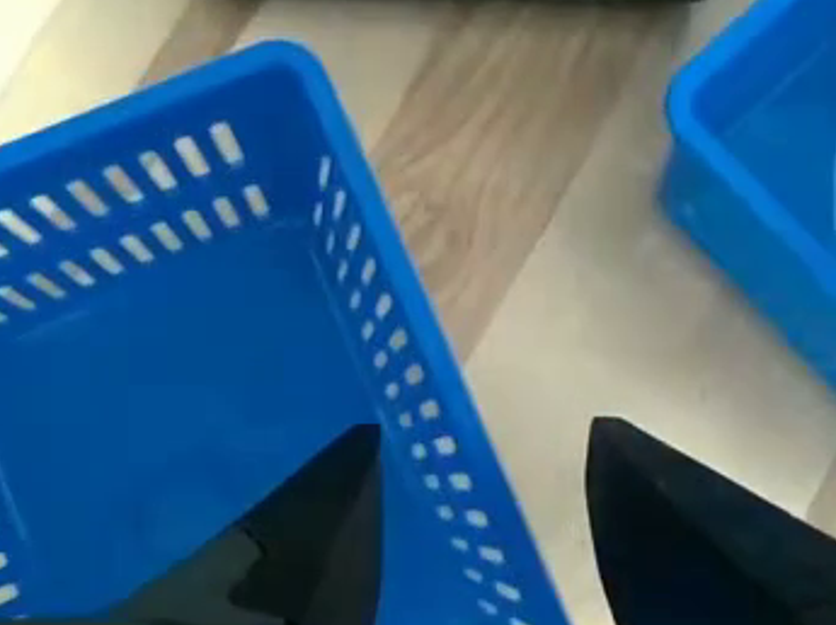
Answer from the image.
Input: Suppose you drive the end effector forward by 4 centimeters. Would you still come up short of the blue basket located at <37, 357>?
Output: Yes
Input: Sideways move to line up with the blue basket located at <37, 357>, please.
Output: 9.5 centimeters to the left
